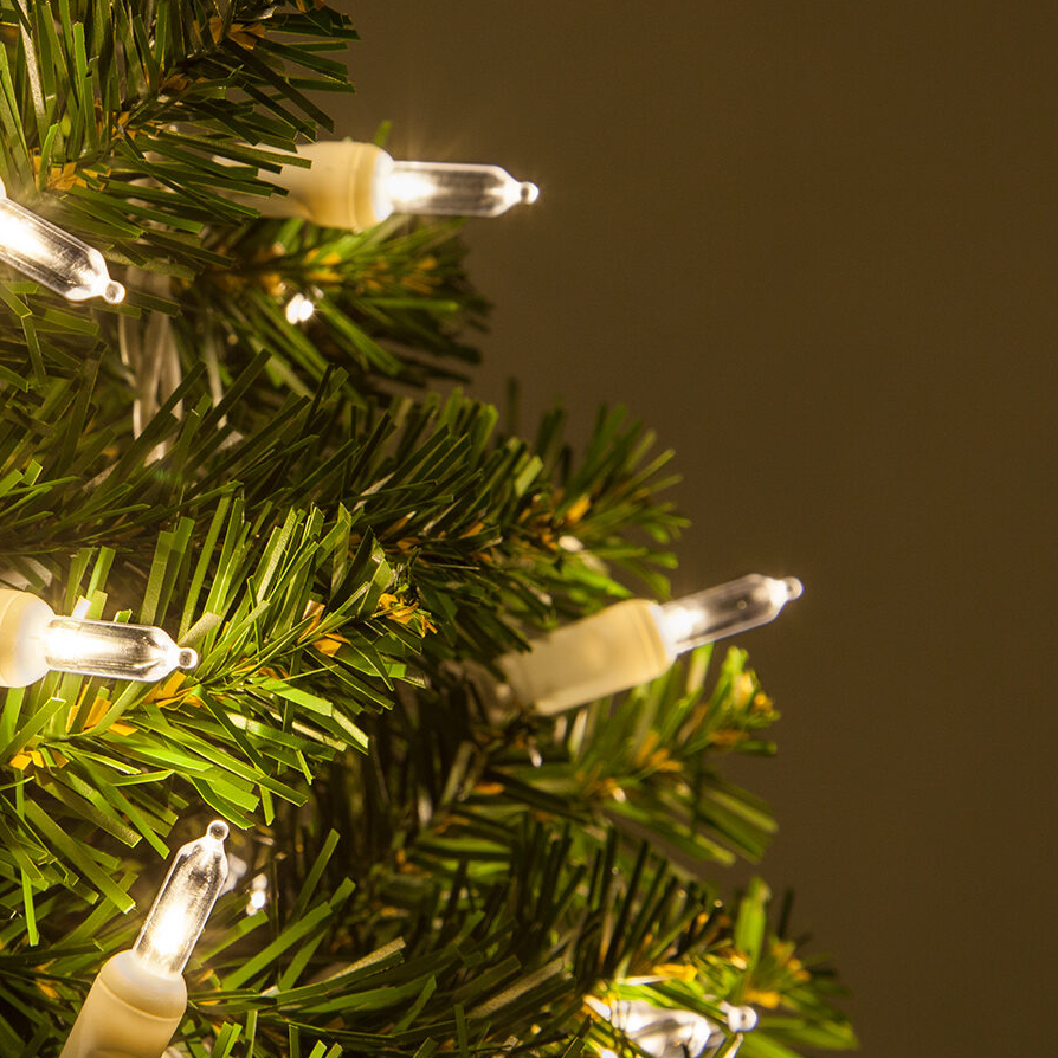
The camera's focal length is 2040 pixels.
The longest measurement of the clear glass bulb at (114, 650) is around 1.7 cm.
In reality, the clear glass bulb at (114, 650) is 0.6 cm wide.
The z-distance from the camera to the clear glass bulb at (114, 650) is 22.1 cm.
